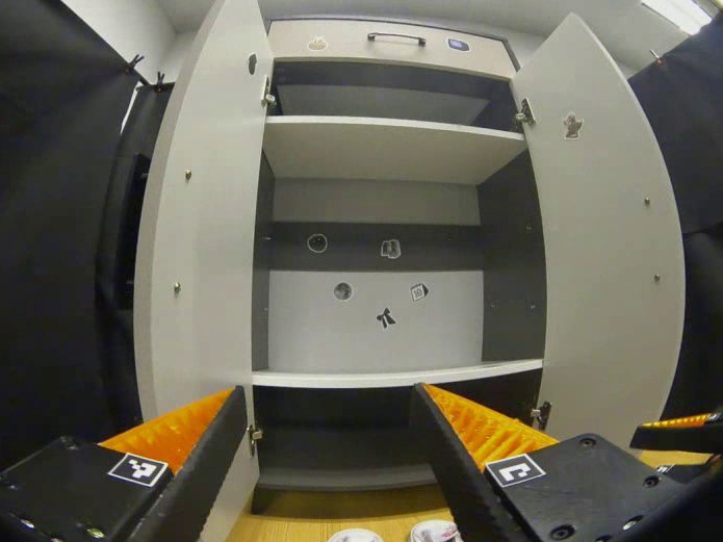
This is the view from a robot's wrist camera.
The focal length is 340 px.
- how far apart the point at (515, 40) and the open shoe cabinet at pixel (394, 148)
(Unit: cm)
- ~192 centimetres
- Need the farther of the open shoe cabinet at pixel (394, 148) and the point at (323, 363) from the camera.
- the point at (323, 363)
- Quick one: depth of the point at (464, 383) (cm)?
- ~67 centimetres
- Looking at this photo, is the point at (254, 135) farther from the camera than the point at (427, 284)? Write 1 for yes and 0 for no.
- 0
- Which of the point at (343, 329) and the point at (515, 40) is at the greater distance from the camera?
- the point at (515, 40)
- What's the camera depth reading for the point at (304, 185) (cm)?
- ~68 centimetres
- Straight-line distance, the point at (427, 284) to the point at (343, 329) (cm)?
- ~21 centimetres
